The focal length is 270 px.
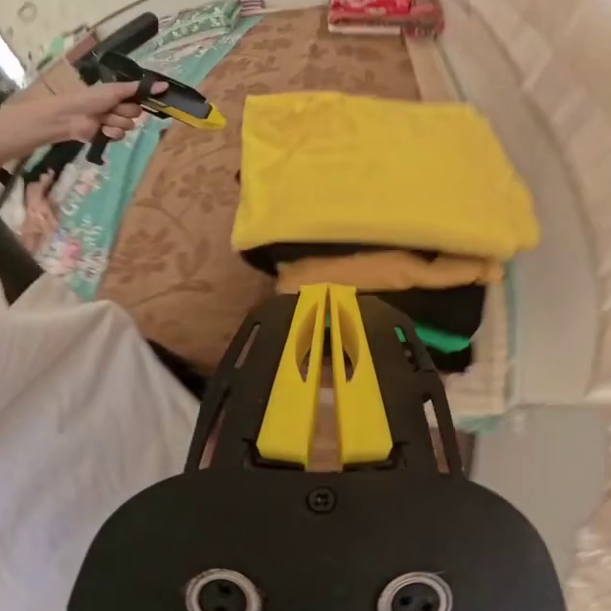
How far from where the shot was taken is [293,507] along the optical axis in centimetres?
4.6

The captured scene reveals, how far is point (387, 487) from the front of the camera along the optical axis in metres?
0.05

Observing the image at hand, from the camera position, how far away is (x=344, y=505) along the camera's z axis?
0.05 meters

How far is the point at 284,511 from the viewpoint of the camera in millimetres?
46

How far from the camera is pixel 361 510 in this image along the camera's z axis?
0.148 feet
